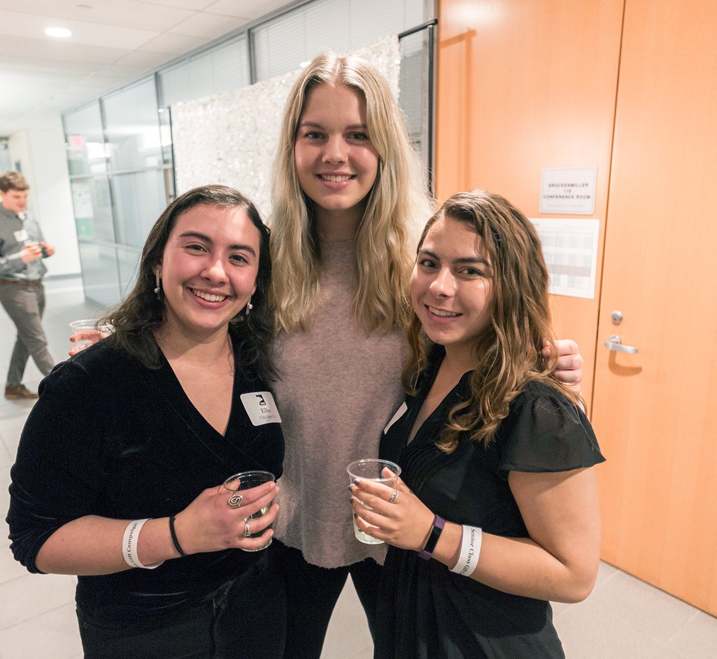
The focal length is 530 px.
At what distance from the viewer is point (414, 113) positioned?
345 cm

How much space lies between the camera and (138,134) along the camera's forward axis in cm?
708

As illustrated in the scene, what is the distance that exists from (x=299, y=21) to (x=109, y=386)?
4.10 m

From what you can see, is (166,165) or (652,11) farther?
(166,165)

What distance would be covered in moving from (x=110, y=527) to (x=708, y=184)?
2.40m

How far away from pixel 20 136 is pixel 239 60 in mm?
10402

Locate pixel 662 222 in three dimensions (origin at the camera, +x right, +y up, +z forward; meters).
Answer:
(1.31, 0.46, 2.29)

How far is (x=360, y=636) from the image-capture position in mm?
2312

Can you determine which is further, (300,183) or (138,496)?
(300,183)

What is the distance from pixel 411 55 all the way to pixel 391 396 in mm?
2715

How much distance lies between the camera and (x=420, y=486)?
116 centimetres

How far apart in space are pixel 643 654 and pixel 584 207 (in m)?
1.97

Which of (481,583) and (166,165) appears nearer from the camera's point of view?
(481,583)

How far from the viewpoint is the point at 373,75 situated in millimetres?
1441

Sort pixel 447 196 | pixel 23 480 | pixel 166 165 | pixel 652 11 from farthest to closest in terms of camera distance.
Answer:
pixel 166 165 > pixel 447 196 > pixel 652 11 > pixel 23 480

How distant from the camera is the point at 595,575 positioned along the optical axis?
1.06 metres

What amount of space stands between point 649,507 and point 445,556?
1.97 meters

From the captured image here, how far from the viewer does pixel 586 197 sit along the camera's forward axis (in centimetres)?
254

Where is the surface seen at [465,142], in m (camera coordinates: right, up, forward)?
(0.62, 1.07, 3.06)

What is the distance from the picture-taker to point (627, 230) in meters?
2.42

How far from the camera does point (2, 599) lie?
2.52 m

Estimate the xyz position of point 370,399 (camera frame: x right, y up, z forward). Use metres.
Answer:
(0.03, -0.19, 1.46)

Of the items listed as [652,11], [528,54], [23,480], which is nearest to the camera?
[23,480]
